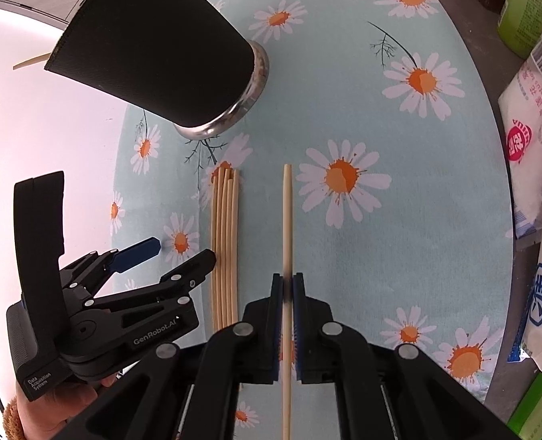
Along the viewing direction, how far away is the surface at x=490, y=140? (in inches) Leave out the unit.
4.3
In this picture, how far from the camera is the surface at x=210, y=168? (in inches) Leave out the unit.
8.2
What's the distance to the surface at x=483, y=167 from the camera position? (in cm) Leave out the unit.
11.2
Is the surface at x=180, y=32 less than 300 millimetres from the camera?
Yes
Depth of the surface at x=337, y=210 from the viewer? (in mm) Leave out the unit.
158
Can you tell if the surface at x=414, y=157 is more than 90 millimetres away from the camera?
Yes
